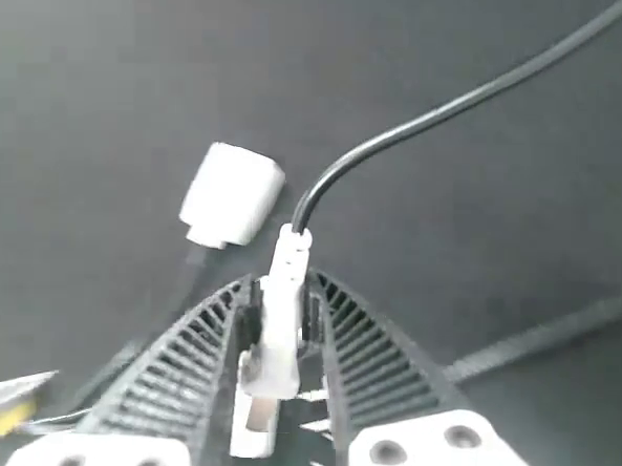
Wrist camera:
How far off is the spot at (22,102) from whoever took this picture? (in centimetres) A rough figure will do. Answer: 38
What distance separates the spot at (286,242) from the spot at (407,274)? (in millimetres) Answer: 113
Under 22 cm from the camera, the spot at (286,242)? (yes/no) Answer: yes
